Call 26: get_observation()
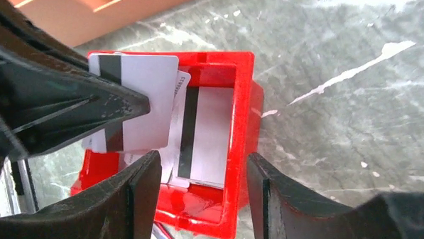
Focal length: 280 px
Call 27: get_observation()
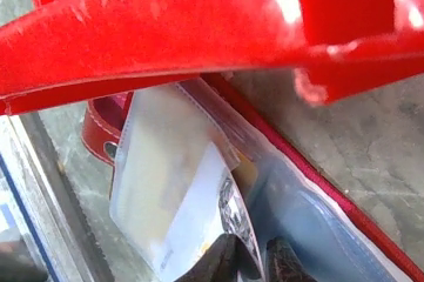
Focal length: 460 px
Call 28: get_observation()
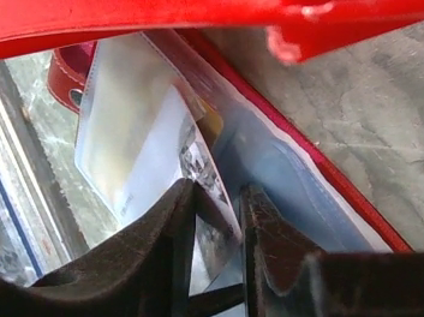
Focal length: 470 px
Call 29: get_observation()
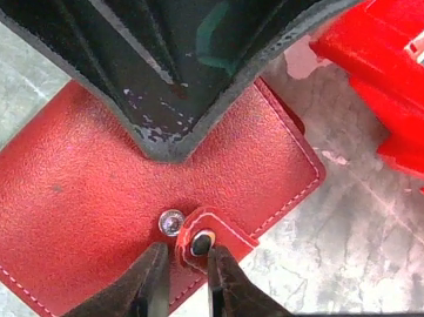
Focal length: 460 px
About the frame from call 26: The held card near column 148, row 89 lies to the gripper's left.
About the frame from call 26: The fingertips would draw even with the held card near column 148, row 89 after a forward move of two inches.
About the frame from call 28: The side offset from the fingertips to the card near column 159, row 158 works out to one inch left.
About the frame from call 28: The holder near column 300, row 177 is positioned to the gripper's right.
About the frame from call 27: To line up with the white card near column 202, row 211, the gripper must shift left.
